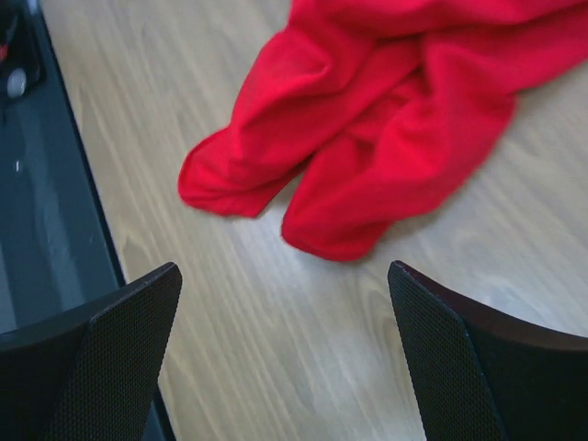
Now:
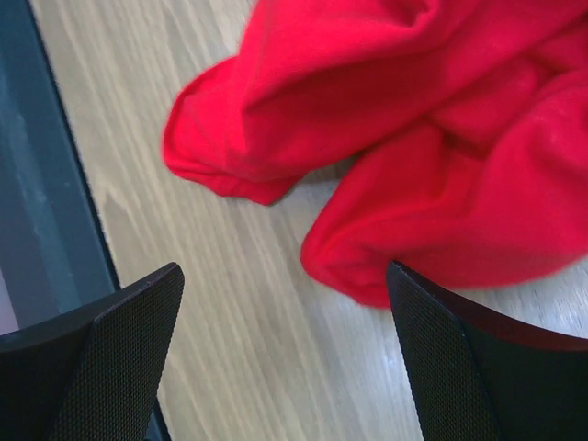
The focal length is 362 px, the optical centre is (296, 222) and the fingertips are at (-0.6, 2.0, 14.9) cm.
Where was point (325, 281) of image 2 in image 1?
[298, 246]
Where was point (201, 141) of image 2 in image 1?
[208, 172]
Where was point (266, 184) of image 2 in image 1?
[254, 192]
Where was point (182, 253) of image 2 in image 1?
[189, 270]
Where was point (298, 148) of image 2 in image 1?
[271, 152]
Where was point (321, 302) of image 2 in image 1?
[299, 277]
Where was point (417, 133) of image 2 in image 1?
[339, 143]
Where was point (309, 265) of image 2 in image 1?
[286, 238]
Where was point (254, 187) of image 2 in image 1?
[246, 201]
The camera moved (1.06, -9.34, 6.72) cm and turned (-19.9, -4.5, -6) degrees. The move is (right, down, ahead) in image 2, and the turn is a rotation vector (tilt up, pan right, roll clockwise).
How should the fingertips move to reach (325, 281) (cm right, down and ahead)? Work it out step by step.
Match in image 1: (298, 246)
Lens distortion: small
With the camera's turn undone = (298, 246) rotated by (19.9, 4.5, 6) degrees = (332, 119)
Disparity in y = 119 − 281 = -162 px
Pixels from centre = 119 − 222 = -103 px
Depth = (focal length × move down − pixels from centre × move ahead) ÷ disparity = (362 × (-9.34) − (-103) × 6.72) ÷ (-162) = (-3381.08 − (-692.16)) ÷ (-162) = -2688.92 ÷ (-162) = 16.6 cm
Right of the camera = (x − centre x) × depth ÷ focal length = (325 − 296) × 16.6 ÷ 362 = 1.3 cm
Down from the camera = (y − centre y) × depth ÷ focal length = (281 − 222) × 16.6 ÷ 362 = 2.7 cm
Offset = (right, down, depth) − fingertips = (1.3, 2.7, 16.6) − (-0.6, 2.0, 14.9) = (1.9, 0.7, 1.7) cm
Would the fingertips close on that exact spot? maybe
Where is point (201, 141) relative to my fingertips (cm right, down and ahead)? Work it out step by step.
Match in image 1: (208, 172)
Lens distortion: small
With the camera's turn undone = (208, 172) rotated by (19.9, 4.5, 6) degrees = (242, 25)
Disparity in y = 25 − 141 = -116 px
Pixels from centre = 25 − 222 = -197 px
Depth = (focal length × move down − pixels from centre × move ahead) ÷ disparity = (362 × (-9.34) − (-197) × 6.72) ÷ (-116) = (-3381.08 − (-1323.84)) ÷ (-116) = -2057.24 ÷ (-116) = 17.7 cm
Right of the camera = (x − centre x) × depth ÷ focal length = (201 − 296) × 17.7 ÷ 362 = -4.6 cm
Down from the camera = (y − centre y) × depth ÷ focal length = (141 − 222) × 17.7 ÷ 362 = -4.0 cm
Offset = (right, down, depth) − fingertips = (-4.6, -4.0, 17.7) − (-0.6, 2.0, 14.9) = (-4.0, -6.0, 2.8) cm
Would the fingertips close on that exact spot? no
